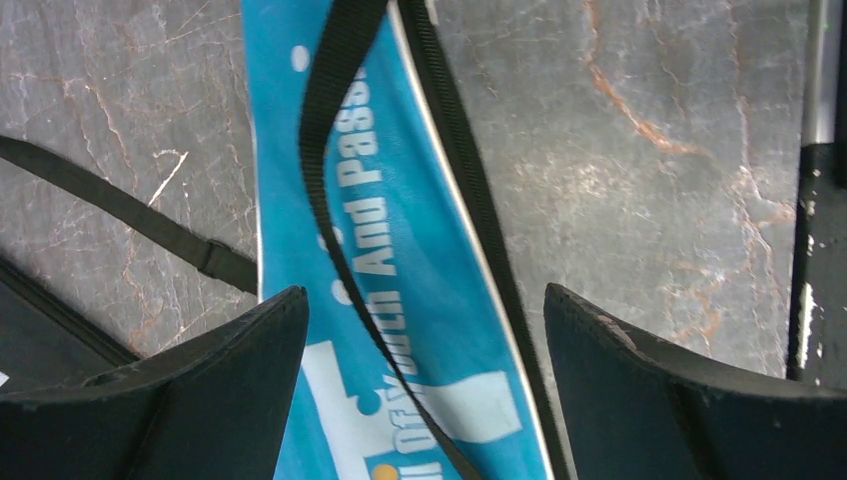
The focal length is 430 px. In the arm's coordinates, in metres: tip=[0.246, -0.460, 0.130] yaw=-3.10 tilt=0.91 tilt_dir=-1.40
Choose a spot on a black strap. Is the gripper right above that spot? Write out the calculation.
Black strap: pixel (222, 264)
Spot straight below the gripper: (458, 275)
Error right in the image: about -0.153 m
Error up in the image: about 0.006 m
Image right, in the arm's axes = (cos(yaw), sin(yaw)) = (cos(-3.10), sin(-3.10)) = (-0.999, -0.042)
Image up, in the arm's axes = (-sin(yaw), cos(yaw)) = (0.042, -0.999)
Move = error right * image right + error up * image up = -0.153 * (-0.999, -0.042) + 0.006 * (0.042, -0.999) = (0.153, 0.000) m
Goal = tip + move = (0.246, -0.460) + (0.153, 0.000) = (0.399, -0.460) m
Distance to move = sqrt(0.153^2 + 0.000^2) = 0.153 m
Lined up (within 0.02 m)? 0.153 >= 0.02, so no
